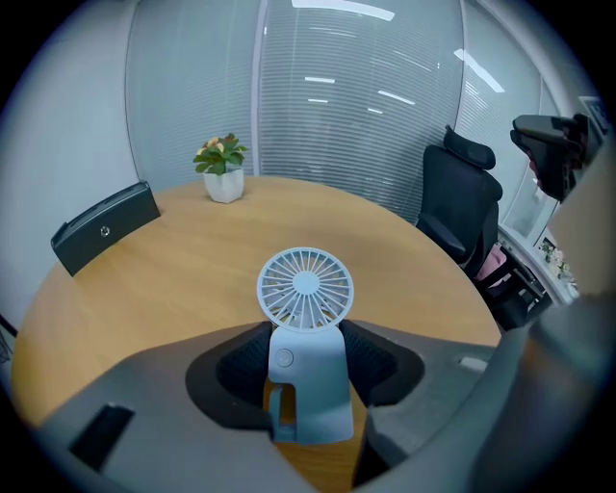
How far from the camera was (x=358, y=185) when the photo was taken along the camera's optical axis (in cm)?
78.5

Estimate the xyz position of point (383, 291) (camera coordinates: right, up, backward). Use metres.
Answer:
(0.086, -0.050, -0.151)

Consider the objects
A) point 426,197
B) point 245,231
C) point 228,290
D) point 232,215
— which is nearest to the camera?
point 228,290

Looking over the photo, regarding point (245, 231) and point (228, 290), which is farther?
point (245, 231)

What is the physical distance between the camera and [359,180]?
30.17 inches

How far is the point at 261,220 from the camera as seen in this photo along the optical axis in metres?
0.252

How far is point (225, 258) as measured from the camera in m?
0.174

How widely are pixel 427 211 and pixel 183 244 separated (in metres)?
0.919

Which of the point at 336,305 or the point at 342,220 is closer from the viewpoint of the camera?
the point at 336,305

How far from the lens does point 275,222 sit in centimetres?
25.0

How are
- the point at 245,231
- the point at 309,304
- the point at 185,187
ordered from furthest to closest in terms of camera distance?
1. the point at 185,187
2. the point at 245,231
3. the point at 309,304

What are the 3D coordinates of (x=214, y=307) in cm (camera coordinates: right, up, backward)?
(-9.1, -5.9, -12.1)

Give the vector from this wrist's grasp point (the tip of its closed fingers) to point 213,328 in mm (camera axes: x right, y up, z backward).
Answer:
(-97, -24, -3)

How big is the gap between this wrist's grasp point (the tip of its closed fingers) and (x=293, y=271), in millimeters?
40

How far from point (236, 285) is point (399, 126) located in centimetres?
97.1

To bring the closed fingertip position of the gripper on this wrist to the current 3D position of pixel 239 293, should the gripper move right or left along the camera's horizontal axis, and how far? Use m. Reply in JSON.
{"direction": "left", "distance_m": 0.078}

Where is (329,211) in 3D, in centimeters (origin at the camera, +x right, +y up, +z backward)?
(4.7, 7.6, -30.4)

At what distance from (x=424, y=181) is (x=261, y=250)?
81.8 centimetres

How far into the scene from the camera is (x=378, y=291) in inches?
5.95

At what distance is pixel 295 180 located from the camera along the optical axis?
49.0 centimetres

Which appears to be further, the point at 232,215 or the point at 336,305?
the point at 232,215

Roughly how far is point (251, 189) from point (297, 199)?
15.7cm

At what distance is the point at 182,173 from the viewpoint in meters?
0.753

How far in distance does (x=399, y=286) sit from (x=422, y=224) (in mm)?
427

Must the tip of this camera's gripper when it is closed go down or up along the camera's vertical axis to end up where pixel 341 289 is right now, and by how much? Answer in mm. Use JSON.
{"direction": "up", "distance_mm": 22}

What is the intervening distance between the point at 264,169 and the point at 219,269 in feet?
2.551

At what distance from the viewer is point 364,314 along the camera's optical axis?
12.9 centimetres
